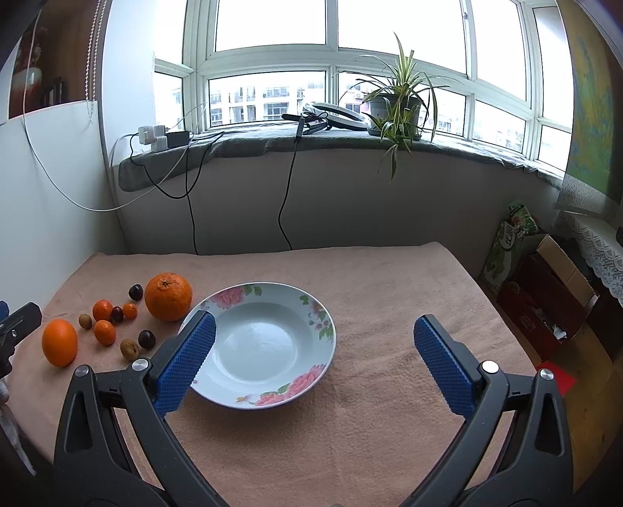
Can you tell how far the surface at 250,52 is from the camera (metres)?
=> 0.894
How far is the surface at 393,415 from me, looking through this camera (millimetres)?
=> 182
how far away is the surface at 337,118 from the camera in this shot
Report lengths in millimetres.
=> 688
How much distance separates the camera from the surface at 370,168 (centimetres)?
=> 51.7
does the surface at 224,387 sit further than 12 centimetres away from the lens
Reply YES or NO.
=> YES
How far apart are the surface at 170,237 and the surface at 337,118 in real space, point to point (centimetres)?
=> 61.2
